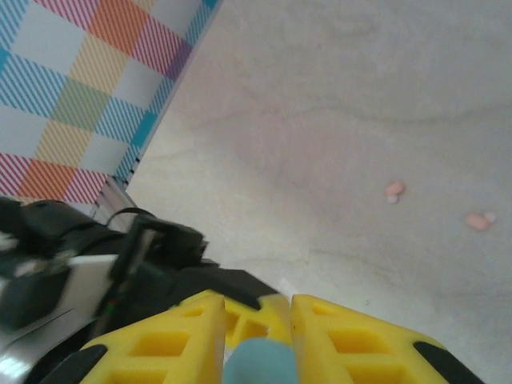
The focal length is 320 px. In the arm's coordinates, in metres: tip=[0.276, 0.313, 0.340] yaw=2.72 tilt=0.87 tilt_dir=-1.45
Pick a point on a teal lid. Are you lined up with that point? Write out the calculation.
Teal lid: pixel (258, 364)
Going straight down, the gripper lands at: (403, 282)
Gap right in the picture ≈ -0.009 m
Gap up in the picture ≈ -0.018 m
Picture right, in the arm's axes = (cos(yaw), sin(yaw)) = (cos(2.72), sin(2.72)) = (-0.912, 0.409)
Picture up, in the arm's axes = (-sin(yaw), cos(yaw)) = (-0.409, -0.912)
Move = gap right · picture right + gap up · picture up = -0.009 · (-0.912, 0.409) + (-0.018) · (-0.409, -0.912) = (0.016, 0.013) m
Target = tip + move = (0.276, 0.313) + (0.016, 0.013) = (0.292, 0.326) m
Length of the move = √(0.016² + 0.013²) = 0.021 m
Lined up (within 0.02 m)? 0.021 ≥ 0.02, so no
